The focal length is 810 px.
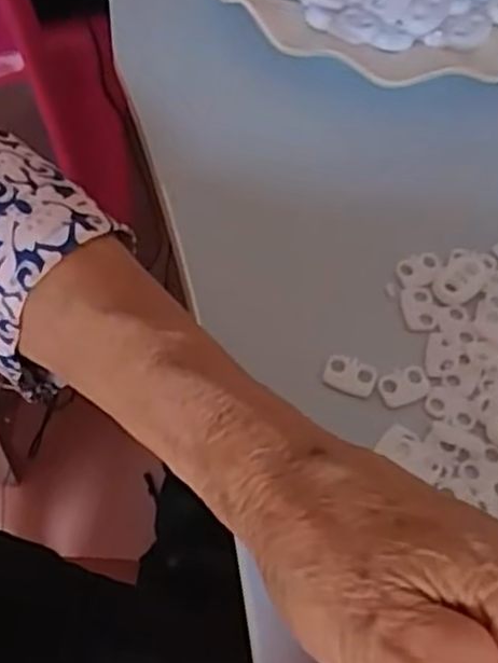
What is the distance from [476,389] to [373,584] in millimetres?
128

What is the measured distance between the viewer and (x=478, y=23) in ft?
1.217

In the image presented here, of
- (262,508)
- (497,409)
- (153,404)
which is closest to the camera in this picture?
(262,508)

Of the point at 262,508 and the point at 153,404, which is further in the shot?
the point at 153,404

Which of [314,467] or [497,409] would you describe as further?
[497,409]

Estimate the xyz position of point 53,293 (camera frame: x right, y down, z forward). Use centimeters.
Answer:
(-6.4, -1.2, 25.9)

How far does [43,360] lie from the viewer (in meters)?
0.276

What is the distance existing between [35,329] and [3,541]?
10.72 inches

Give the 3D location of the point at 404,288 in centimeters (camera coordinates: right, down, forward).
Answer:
(5.9, -1.6, 31.4)

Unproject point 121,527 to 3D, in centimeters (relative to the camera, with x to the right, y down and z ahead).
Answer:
(-16.7, 25.6, 104.6)

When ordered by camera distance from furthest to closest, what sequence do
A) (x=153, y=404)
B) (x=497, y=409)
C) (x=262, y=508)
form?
1. (x=497, y=409)
2. (x=153, y=404)
3. (x=262, y=508)

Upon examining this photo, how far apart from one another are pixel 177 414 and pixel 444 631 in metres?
0.094

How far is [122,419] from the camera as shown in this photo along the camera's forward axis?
0.256 metres

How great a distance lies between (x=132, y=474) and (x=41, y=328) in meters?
0.804

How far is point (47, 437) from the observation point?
1.057m

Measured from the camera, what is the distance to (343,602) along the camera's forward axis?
0.596 ft

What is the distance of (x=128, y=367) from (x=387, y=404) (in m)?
0.099

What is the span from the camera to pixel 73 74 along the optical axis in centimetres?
80.2

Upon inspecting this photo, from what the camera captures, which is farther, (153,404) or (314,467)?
(153,404)

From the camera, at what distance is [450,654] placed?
173 mm

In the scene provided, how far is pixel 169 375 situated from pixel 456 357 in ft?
0.384

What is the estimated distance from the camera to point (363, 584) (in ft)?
0.596

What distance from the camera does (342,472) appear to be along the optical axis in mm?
200
